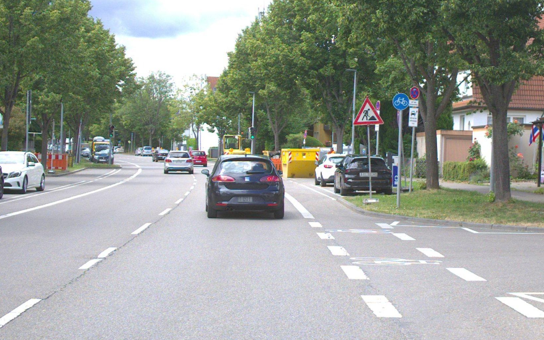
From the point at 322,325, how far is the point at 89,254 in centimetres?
719

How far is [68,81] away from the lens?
206ft

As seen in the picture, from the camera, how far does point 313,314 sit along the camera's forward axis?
10.7 m

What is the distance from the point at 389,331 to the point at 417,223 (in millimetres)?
14977

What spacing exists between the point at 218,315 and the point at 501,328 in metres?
2.58

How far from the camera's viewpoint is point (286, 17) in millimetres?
63255

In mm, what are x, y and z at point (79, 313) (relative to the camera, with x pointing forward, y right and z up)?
(10554, -1795, -1330)

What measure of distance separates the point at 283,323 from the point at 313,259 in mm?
5959

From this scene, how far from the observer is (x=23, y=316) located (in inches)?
406

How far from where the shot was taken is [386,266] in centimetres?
1524

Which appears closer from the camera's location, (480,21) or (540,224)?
(540,224)

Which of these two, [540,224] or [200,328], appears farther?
[540,224]

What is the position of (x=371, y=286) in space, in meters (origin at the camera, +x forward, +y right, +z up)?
(12.91, 1.14, -1.32)

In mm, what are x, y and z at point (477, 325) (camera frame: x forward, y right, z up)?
(10126, 1843, -1383)

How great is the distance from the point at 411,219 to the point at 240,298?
46.3ft

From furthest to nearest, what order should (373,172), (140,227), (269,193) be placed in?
1. (373,172)
2. (269,193)
3. (140,227)

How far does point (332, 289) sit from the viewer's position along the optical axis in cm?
1262

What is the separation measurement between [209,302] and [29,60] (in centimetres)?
3963

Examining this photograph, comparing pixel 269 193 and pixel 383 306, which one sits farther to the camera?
pixel 269 193

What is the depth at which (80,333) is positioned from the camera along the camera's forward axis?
9359mm

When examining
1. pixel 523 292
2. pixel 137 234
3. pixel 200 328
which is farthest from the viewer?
pixel 137 234

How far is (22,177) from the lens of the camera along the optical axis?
3745cm

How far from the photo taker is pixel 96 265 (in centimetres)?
1498
